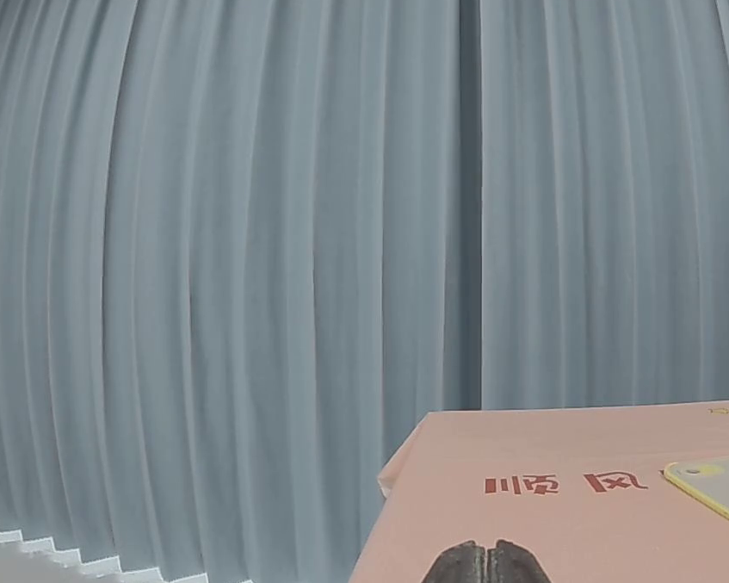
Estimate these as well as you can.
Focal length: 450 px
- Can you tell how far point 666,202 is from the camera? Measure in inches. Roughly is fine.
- Approx. 42 in.
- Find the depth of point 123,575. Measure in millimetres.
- Approx. 1394 mm.
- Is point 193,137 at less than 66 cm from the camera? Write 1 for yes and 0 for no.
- 0
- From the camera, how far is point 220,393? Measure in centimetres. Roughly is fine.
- Approx. 134 cm.
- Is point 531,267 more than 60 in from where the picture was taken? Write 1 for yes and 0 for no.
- 0
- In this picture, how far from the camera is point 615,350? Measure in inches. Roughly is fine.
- Approx. 43 in.
